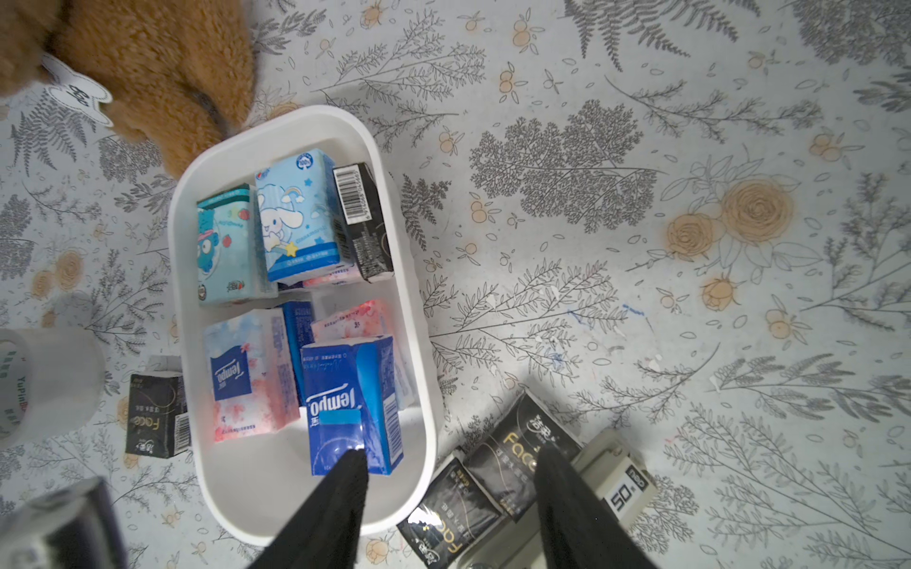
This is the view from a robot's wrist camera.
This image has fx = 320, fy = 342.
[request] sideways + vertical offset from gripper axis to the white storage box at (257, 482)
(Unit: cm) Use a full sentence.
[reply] The gripper is lined up with the white storage box at (257, 482) once it moves 13.5 centimetres left and 12.6 centimetres down.
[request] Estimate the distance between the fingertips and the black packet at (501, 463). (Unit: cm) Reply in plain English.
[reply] Distance from the fingertips to the black packet at (501, 463): 12.7 centimetres.
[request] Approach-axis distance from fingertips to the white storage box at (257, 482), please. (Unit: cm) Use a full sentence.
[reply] The white storage box at (257, 482) lies ahead of the gripper tips, along the gripper axis, by 7.7 centimetres.
